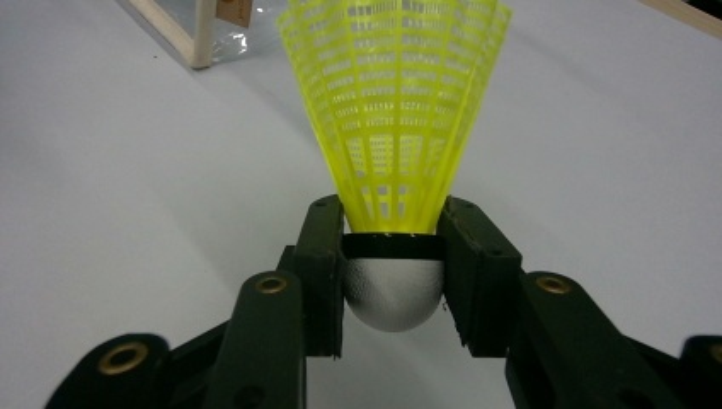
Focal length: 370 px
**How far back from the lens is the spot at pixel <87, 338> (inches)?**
5.0

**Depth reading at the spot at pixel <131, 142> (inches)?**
6.9

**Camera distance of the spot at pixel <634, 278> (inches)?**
6.4

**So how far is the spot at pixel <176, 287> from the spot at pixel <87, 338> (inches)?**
1.2

